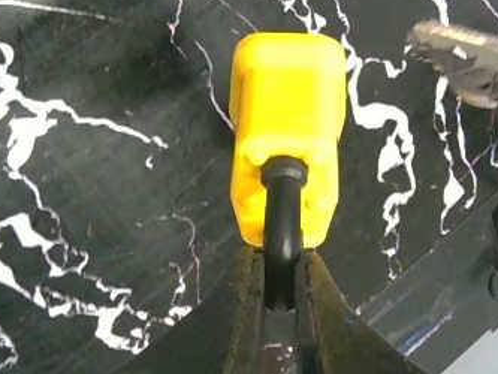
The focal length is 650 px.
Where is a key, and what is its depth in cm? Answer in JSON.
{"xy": [473, 59], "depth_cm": 16.4}
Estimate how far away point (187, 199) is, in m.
0.240
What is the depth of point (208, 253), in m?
0.259
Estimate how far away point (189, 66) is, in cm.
21.4
